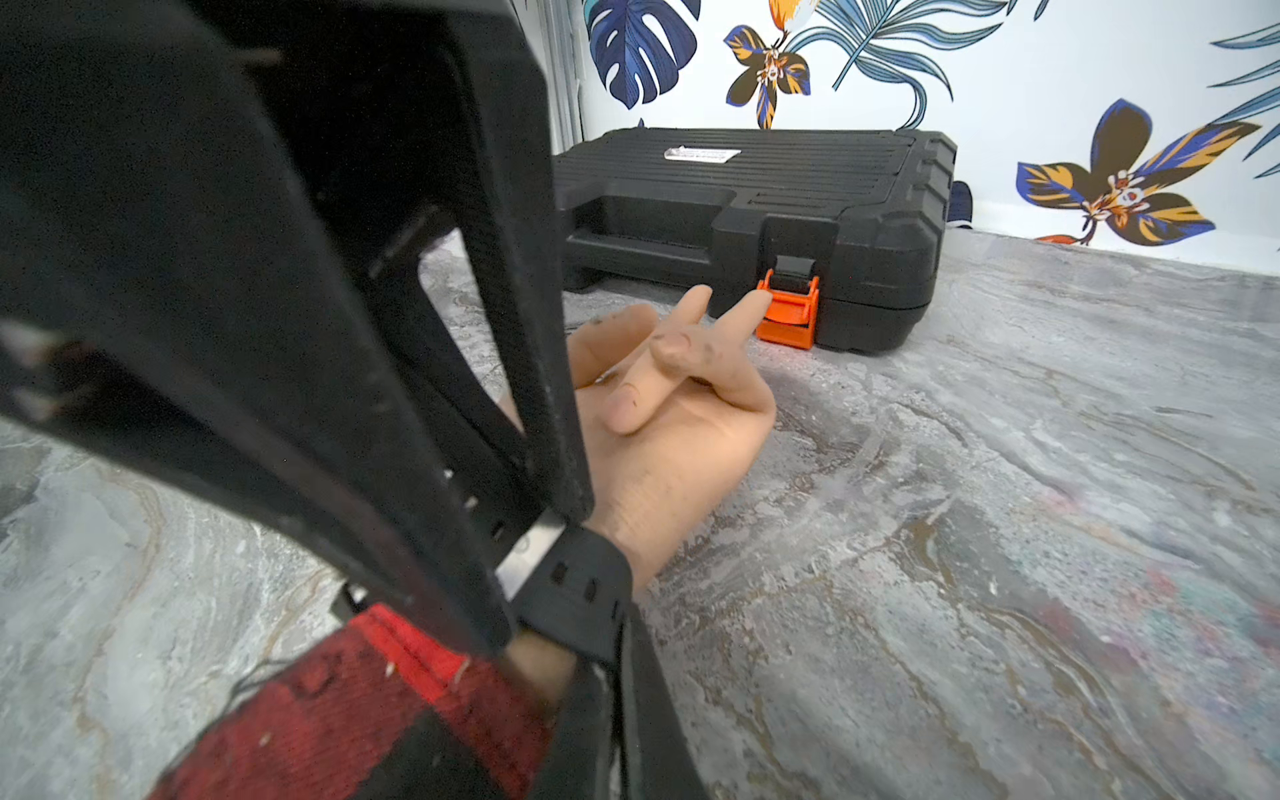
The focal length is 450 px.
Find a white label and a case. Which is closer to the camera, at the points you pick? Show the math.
White label: at (682, 154), depth ≈ 42.1 cm
Case: at (682, 207), depth ≈ 32.2 cm
Depths: 32.2 < 42.1
Closer to the camera: case
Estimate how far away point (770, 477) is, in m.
0.222
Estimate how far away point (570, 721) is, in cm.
6.7
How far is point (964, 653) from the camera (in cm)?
15.7
